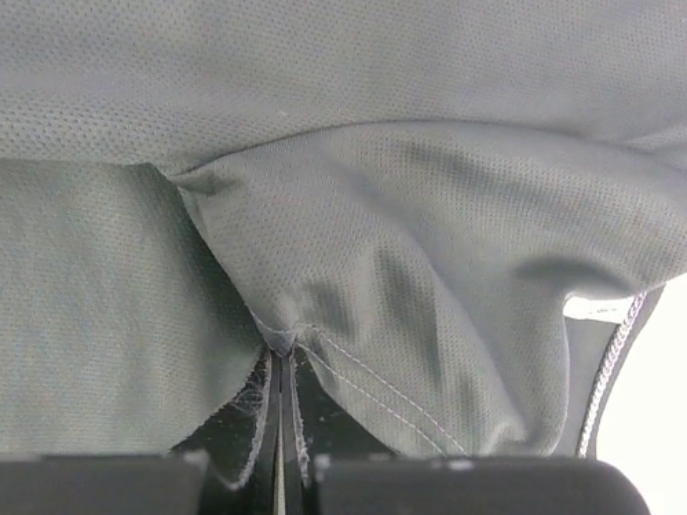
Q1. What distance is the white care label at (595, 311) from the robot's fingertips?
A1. ~13.1 cm

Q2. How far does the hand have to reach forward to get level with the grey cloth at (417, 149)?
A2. ~4.6 cm

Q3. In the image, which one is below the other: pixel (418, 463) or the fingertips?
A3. pixel (418, 463)

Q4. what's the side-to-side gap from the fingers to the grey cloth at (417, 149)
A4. 3.9 cm right

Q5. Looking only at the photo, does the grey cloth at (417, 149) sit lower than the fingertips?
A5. no

